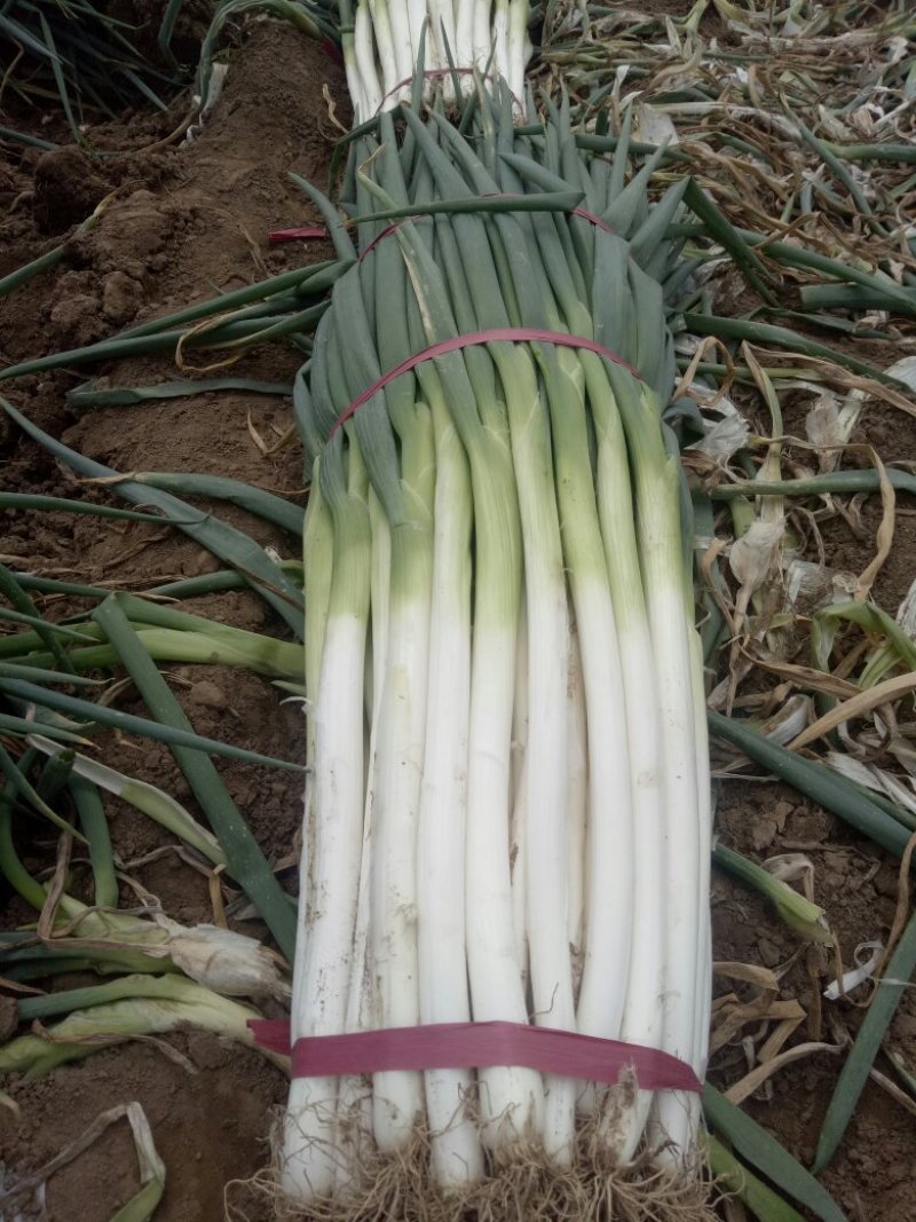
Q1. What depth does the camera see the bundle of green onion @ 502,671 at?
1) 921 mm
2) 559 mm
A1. 1

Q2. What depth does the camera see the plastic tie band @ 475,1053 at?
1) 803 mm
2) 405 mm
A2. 1

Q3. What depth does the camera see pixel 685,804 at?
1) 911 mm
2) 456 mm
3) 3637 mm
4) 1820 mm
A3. 1

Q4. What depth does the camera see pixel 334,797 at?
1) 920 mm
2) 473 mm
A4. 1

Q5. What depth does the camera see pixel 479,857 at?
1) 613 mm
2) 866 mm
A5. 2

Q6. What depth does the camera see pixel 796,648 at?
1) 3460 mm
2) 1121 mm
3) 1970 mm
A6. 2

